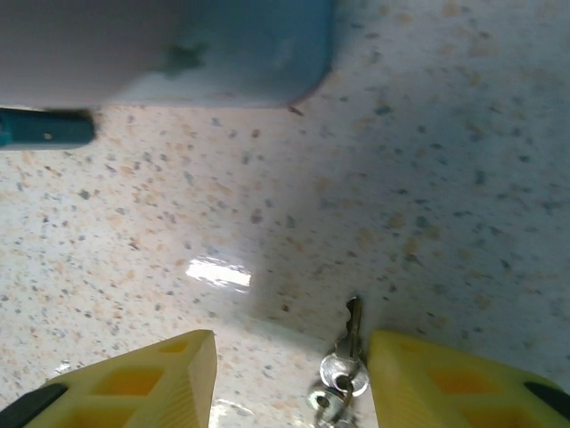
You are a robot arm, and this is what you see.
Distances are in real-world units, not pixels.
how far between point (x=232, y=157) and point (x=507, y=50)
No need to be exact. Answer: 7cm
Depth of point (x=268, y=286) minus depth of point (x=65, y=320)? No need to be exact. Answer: -3cm
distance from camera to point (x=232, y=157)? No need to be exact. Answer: 9cm
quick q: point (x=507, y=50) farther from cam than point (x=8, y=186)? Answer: nope
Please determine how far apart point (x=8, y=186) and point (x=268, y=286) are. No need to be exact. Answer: 11cm
